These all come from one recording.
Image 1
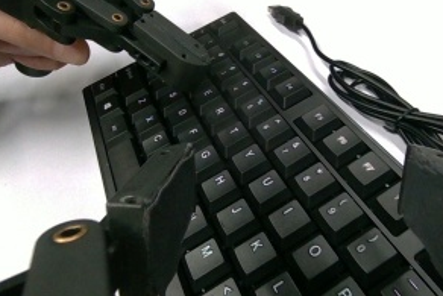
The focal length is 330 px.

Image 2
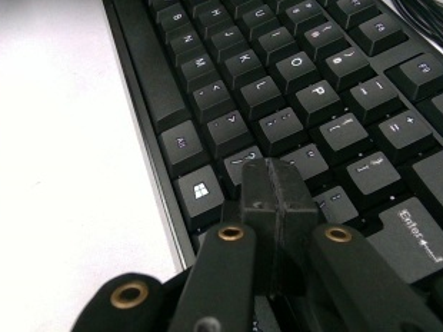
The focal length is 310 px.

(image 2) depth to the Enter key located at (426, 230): 0.095 m
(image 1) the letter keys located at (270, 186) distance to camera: 0.150 m
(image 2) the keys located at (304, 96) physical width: 0.017 m
